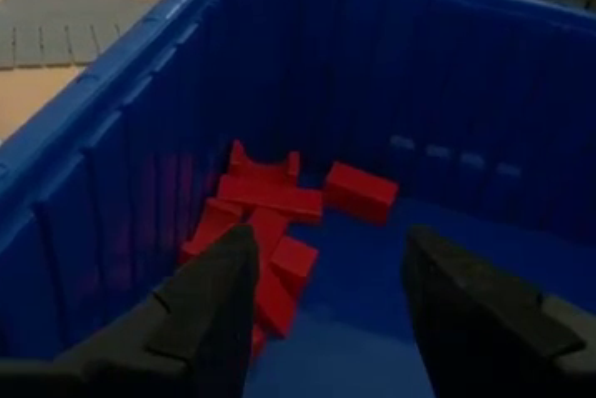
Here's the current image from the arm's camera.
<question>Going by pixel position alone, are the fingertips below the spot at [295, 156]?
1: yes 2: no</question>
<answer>1</answer>
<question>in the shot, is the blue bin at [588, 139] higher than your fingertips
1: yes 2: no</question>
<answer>1</answer>
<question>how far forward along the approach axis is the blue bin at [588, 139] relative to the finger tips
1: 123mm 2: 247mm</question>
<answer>2</answer>
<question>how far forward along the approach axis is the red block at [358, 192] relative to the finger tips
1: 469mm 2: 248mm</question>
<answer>2</answer>
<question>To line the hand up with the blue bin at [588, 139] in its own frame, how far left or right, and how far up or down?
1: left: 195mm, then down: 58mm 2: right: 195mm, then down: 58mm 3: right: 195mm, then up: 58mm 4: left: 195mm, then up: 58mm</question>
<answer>2</answer>
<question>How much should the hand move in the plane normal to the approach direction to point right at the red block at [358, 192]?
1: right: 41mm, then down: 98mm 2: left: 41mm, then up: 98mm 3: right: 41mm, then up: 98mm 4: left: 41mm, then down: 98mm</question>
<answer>1</answer>
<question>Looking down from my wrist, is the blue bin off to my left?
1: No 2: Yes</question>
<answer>1</answer>
